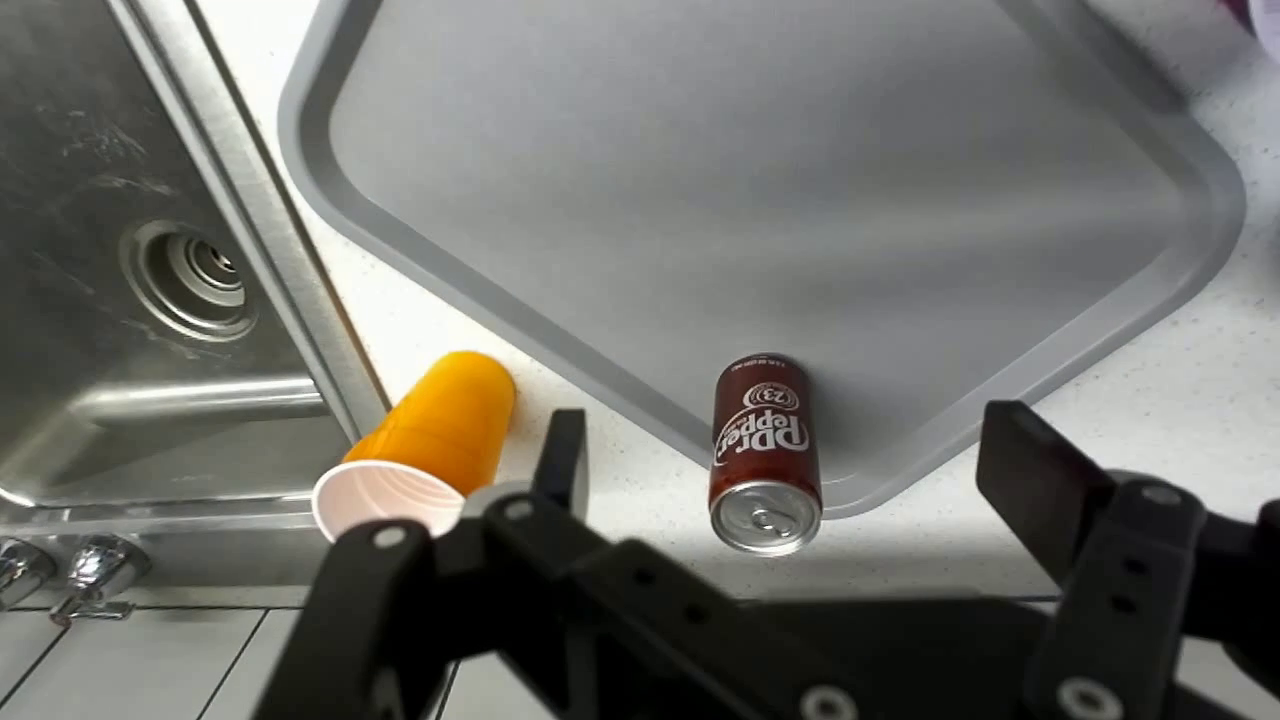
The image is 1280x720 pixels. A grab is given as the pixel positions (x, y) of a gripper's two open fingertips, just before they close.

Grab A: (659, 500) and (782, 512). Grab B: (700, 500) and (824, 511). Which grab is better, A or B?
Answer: B

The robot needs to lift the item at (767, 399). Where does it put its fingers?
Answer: [[692, 475], [839, 476]]

